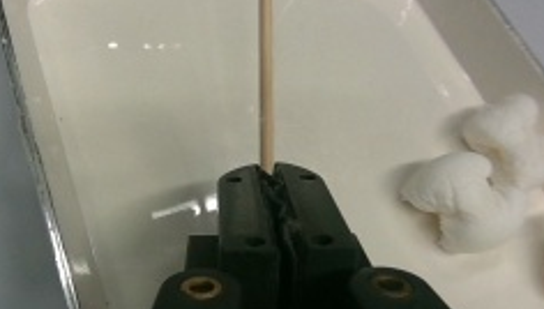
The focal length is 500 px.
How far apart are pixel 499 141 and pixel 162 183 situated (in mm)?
93

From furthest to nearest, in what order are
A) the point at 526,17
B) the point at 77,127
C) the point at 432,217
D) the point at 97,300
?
the point at 526,17, the point at 432,217, the point at 77,127, the point at 97,300

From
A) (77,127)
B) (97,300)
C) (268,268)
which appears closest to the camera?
(268,268)

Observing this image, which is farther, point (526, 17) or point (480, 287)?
point (526, 17)

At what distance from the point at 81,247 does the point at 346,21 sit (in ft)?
0.380

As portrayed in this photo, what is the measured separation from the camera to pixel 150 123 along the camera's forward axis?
0.408 ft

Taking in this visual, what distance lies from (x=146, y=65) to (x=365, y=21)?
0.080m

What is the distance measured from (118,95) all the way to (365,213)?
0.071 metres

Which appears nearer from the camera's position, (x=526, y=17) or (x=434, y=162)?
(x=434, y=162)

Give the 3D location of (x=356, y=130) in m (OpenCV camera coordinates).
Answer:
(0.024, -0.007, 0.148)

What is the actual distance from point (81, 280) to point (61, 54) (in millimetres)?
63

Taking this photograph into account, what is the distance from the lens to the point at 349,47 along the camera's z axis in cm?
16.6

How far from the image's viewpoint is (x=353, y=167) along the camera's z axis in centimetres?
14.1

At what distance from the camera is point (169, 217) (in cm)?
11.3

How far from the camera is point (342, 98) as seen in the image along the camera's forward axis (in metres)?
0.153

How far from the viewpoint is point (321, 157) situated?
0.138 metres

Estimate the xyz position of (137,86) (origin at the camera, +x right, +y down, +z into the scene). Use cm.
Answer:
(-3.5, -1.8, 12.9)

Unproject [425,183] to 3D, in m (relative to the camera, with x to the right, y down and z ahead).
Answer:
(0.038, 0.008, 0.132)

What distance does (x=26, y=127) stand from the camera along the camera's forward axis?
0.304 ft

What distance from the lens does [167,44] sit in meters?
0.140

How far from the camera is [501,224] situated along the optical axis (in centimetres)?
12.8

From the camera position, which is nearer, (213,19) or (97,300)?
(97,300)

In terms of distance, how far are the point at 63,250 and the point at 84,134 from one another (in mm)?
39
